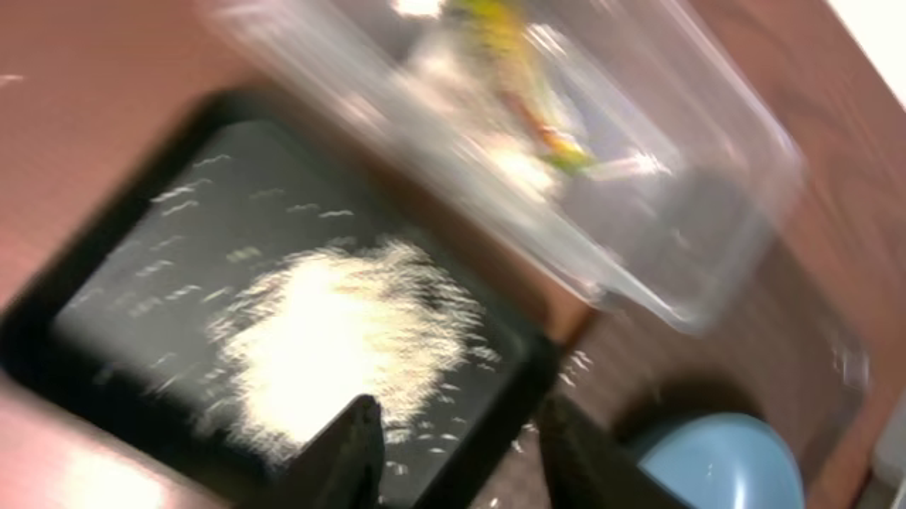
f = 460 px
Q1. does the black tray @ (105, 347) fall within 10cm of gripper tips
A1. no

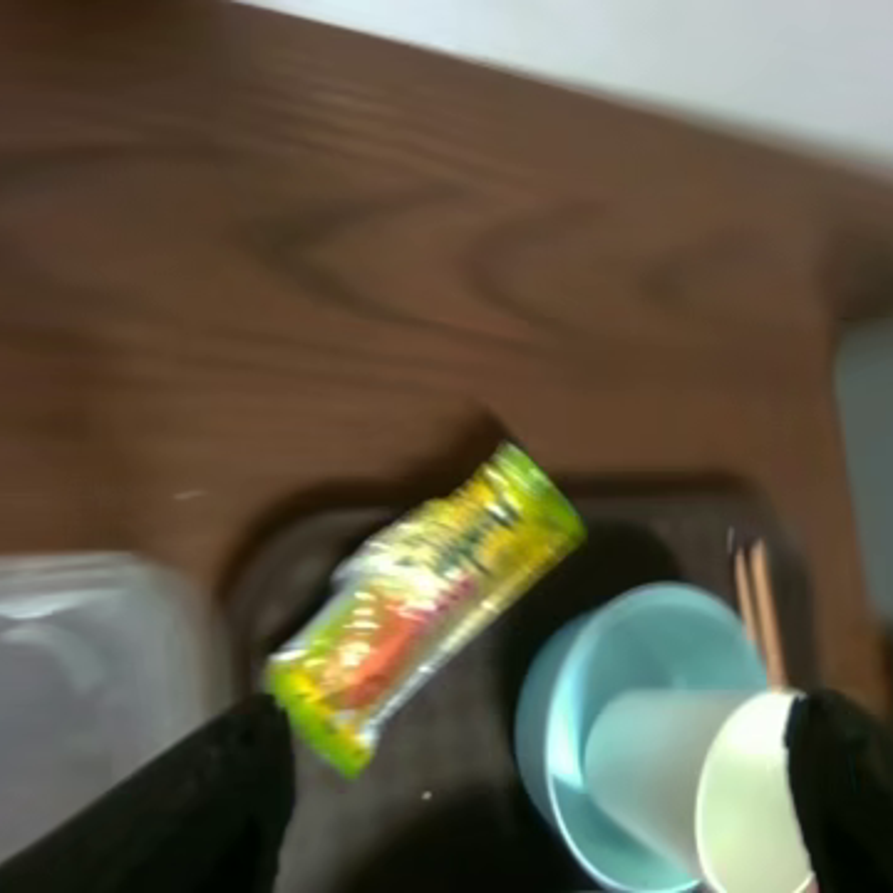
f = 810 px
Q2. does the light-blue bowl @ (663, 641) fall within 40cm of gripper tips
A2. yes

